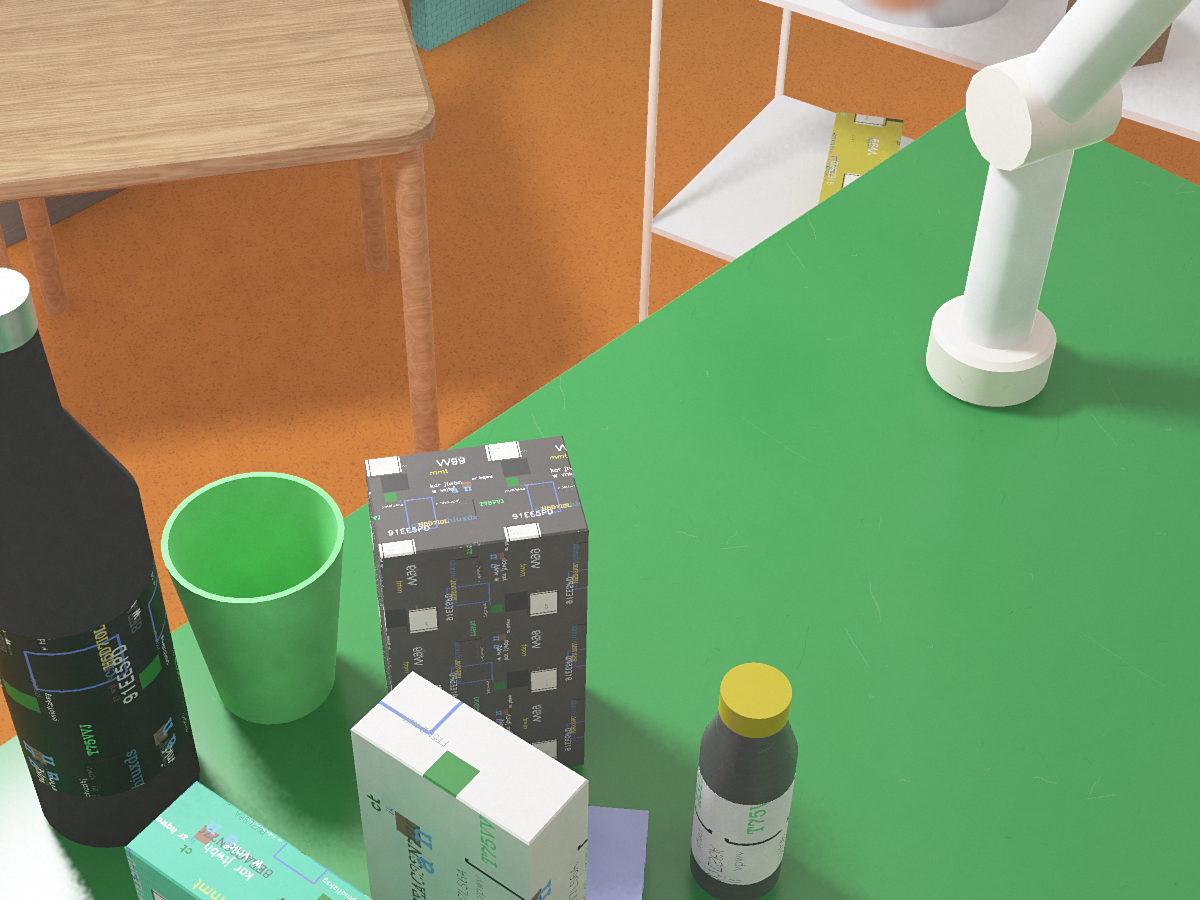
Question: What's the depth to the box at <487, 583>?
1: 0.79 m 2: 0.49 m
Answer: 1: 0.79 m

Question: What's the depth to the cup at <254, 558>?
1: 0.21 m 2: 0.92 m 3: 0.44 m
Answer: 2: 0.92 m

Question: What's the depth to the bottle at <744, 785>?
1: 1.40 m 2: 2.52 m 3: 0.78 m
Answer: 3: 0.78 m

Question: What's the depth to point <352, 38>?
1: 5.97 m 2: 3.23 m 3: 1.74 m
Answer: 3: 1.74 m

Question: What's the depth to point <952, 415>?
1: 4.05 m 2: 2.10 m 3: 1.08 m 4: 7.82 m
Answer: 3: 1.08 m

Question: What's the depth to point <467, 825>?
1: 1.48 m 2: 0.70 m 3: 0.33 m
Answer: 2: 0.70 m

Question: What is the distance between the camera and point <381, 102>?
1: 0.79 m 2: 1.67 m 3: 0.38 m 4: 0.18 m
Answer: 2: 1.67 m

Question: Report the depth value at point <121, 776>.
1: 2.90 m 2: 0.82 m 3: 0.44 m 4: 1.54 m
Answer: 2: 0.82 m

